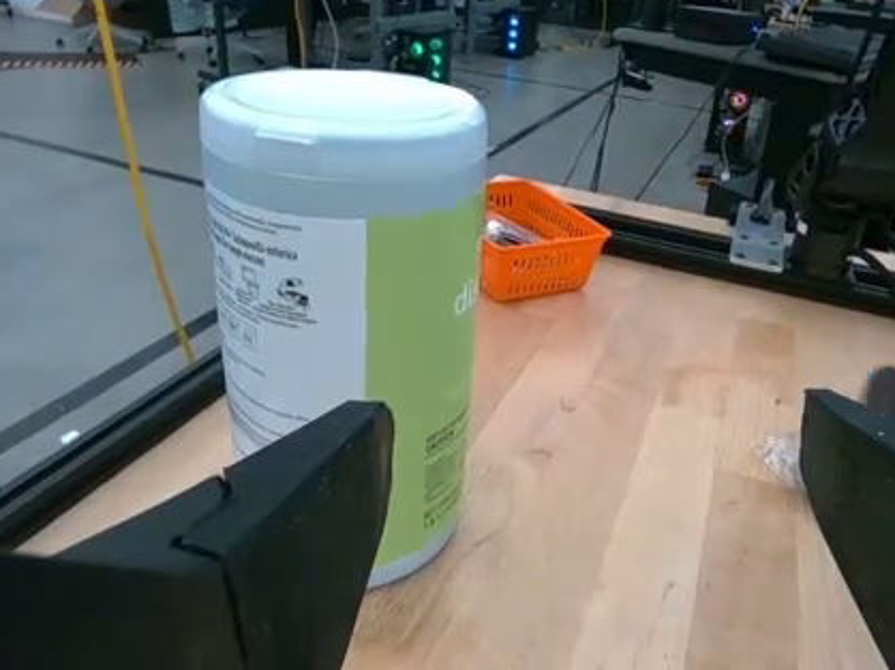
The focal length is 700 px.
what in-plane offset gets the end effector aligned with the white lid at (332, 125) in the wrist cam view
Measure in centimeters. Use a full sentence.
In the wrist camera view, aligning the jaws with the white lid at (332, 125) takes a move of 7.6 centimeters left and 2.9 centimeters up.
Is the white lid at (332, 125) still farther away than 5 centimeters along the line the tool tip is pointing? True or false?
true
